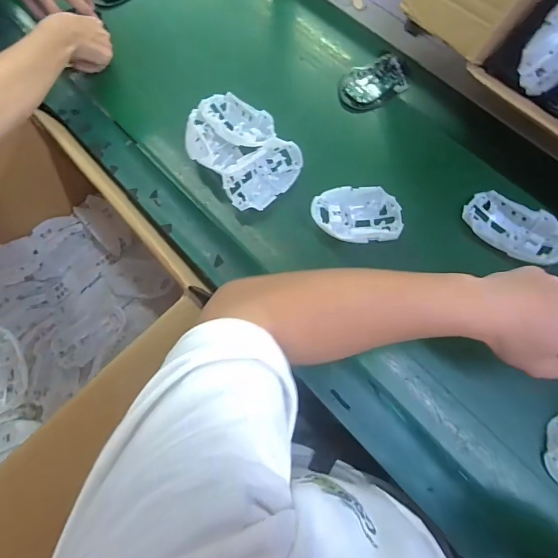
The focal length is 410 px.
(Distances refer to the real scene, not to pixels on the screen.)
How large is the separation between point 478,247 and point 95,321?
57.6 cm

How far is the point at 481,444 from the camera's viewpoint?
1.526 feet

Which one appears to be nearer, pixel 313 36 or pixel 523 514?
pixel 523 514

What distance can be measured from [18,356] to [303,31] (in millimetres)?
667

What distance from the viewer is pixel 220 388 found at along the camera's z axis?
0.268m

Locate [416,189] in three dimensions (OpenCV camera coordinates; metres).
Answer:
(0.183, -0.124, 0.536)

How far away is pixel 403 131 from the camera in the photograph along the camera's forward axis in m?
0.555

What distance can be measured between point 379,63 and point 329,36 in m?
0.109

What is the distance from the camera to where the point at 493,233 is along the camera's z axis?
0.512 m

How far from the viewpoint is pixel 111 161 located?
0.551m

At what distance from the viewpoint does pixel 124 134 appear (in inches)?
22.20

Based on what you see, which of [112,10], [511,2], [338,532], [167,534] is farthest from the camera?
[112,10]

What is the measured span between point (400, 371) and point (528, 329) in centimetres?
15.1

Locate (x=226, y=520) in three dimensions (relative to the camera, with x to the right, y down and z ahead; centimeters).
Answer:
(-2.2, 9.8, 19.3)

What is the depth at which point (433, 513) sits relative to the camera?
0.446m

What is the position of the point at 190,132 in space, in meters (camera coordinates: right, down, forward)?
(-0.117, -0.198, 0.520)

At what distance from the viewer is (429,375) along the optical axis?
18.92 inches

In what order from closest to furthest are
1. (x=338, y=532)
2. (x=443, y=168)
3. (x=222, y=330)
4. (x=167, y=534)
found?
(x=167, y=534) < (x=338, y=532) < (x=222, y=330) < (x=443, y=168)

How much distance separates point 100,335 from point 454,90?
669 mm

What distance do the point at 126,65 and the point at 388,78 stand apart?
0.411m

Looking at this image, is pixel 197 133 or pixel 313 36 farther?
pixel 313 36

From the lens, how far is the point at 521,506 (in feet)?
1.493

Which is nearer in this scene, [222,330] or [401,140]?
[222,330]
